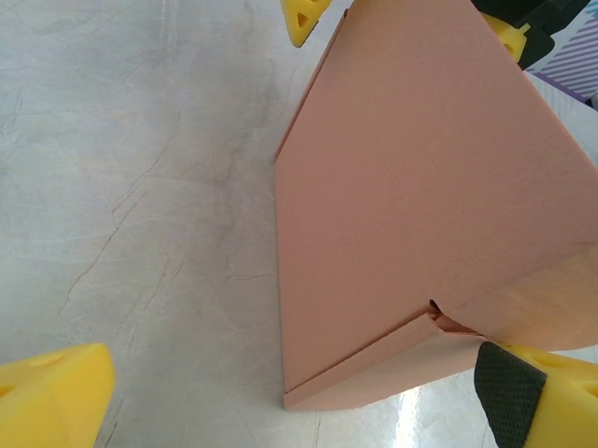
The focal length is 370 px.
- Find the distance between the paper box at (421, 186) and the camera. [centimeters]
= 10.5
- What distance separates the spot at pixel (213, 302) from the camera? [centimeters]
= 17.6
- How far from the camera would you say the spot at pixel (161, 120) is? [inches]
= 9.1
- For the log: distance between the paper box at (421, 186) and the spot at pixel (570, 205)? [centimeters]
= 4.1
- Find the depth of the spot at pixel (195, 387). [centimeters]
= 15.3
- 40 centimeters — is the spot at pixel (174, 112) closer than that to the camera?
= yes
